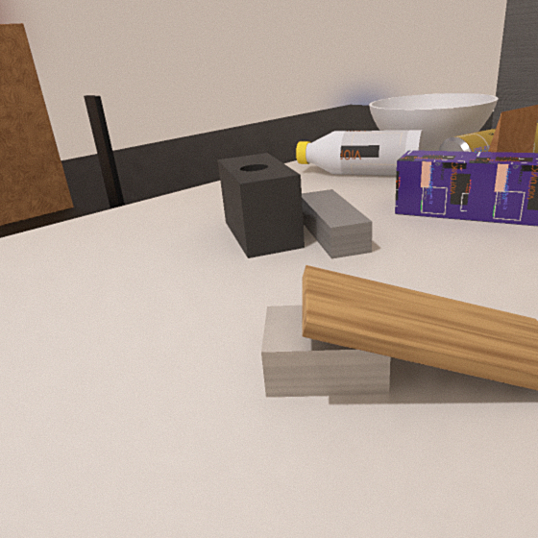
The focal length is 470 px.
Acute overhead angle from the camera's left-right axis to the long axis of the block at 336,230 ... 79 deg
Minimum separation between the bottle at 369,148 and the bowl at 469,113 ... 22 mm
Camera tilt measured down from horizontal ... 25 deg
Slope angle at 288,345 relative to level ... 0 deg
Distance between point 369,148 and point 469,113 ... 139 mm
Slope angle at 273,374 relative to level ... 90 deg
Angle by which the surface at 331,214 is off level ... 0 deg
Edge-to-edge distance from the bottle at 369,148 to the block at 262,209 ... 146 mm
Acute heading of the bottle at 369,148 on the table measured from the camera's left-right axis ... 23 deg
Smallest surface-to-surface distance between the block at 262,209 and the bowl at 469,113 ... 236 mm
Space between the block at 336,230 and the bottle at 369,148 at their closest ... 136 mm
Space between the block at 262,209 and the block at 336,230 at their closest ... 15 mm
